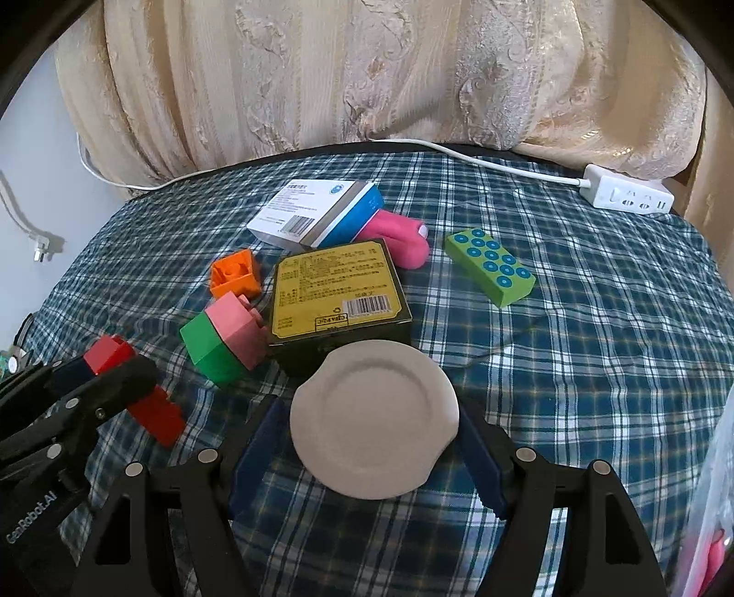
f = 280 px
distance to the green dotted brick @ [491, 267] minus distance to the black-and-yellow box @ [337, 294] (centimeters) = 2.5
the pink-and-green brick @ [225, 338] camera depth (centimeters) = 12.6
3D dist the small white plate @ [375, 420] to the white medicine box @ [317, 211] (centimeters) = 14.3
range to the orange brick @ [235, 276] (centimeters) = 17.3
depth to the white medicine box @ [317, 211] (centimeters) = 18.2
distance from camera to the spot at pixel [323, 196] (centimeters) = 19.0
the spot at pixel [602, 344] depth value (centimeters) = 12.9
